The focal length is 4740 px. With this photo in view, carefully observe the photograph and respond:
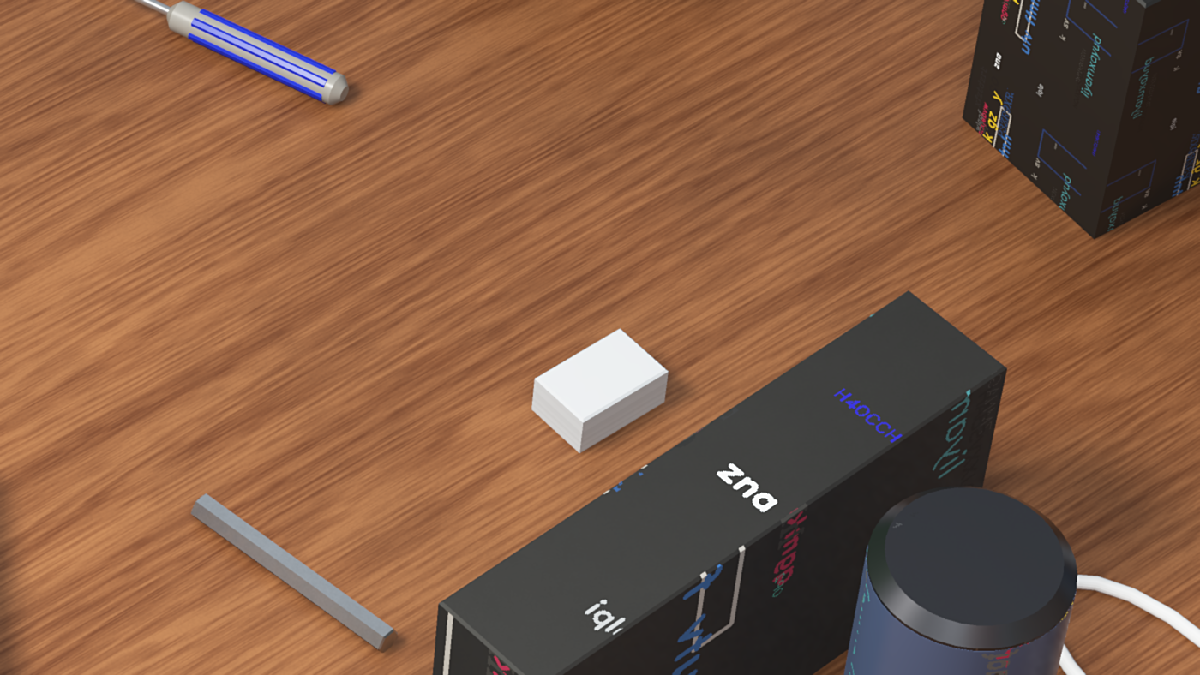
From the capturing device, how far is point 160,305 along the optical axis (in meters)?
1.399

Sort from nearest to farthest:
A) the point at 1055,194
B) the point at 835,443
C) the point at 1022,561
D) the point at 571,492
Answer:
the point at 1022,561 → the point at 835,443 → the point at 571,492 → the point at 1055,194

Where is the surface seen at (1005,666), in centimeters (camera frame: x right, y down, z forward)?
(10.0, 8.1, 117.2)

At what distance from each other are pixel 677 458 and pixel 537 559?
5.3 centimetres

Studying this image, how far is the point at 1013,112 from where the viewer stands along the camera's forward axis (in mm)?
1453

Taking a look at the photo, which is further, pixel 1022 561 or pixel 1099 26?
pixel 1099 26

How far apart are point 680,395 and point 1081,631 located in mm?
140

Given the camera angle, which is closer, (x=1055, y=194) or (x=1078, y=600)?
(x=1078, y=600)

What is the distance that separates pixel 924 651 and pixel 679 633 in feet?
0.308

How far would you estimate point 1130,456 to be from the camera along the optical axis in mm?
1388

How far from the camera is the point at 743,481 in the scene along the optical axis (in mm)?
1256

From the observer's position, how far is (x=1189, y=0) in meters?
1.388

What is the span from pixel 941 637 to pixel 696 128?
33.6 centimetres

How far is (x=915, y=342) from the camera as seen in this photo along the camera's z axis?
4.250 feet

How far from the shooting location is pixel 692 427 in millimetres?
1382

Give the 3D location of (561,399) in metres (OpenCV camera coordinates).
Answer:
(-0.011, 0.018, 1.366)

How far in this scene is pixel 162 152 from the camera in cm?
144.2

